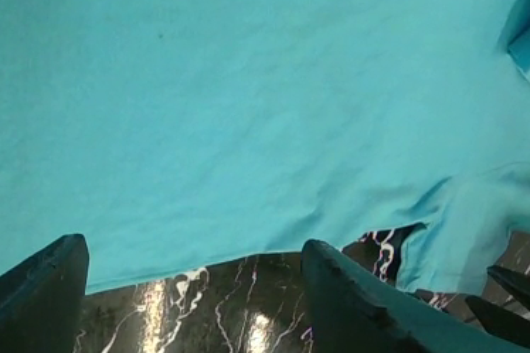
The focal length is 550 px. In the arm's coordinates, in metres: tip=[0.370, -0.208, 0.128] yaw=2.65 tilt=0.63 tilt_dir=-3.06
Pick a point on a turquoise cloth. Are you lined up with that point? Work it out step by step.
Turquoise cloth: pixel (187, 50)
Going straight down, the gripper lands at: (56, 104)
Error right in the picture ~ 0.062 m
Error up in the picture ~ 0.014 m
Picture right, in the arm's axes = (cos(yaw), sin(yaw)) = (cos(2.65), sin(2.65)) = (-0.882, 0.472)
Picture up, in the arm's axes = (-sin(yaw), cos(yaw)) = (-0.472, -0.882)
Move = error right * picture right + error up * picture up = 0.062 * (-0.882, 0.472) + 0.014 * (-0.472, -0.882) = (-0.061, 0.017) m
Target = tip + move = (0.370, -0.208) + (-0.061, 0.017) = (0.309, -0.191) m
Length of the move = sqrt((-0.061)**2 + 0.017**2) = 0.063 m
Lined up (within 0.02 m)? 0.063 >= 0.02, so no
